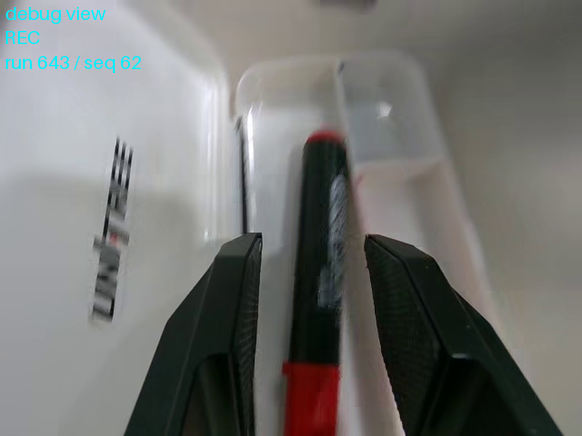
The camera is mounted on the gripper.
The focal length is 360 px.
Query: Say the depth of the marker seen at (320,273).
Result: about 127 mm
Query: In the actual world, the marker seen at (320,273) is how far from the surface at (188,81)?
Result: about 98 mm
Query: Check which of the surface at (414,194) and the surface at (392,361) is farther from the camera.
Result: the surface at (414,194)
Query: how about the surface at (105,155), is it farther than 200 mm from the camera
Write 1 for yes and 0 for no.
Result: 0
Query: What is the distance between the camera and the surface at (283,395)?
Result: about 127 mm
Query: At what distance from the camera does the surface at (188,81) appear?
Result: about 152 mm
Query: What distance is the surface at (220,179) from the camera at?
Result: about 150 mm
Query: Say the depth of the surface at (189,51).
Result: about 154 mm
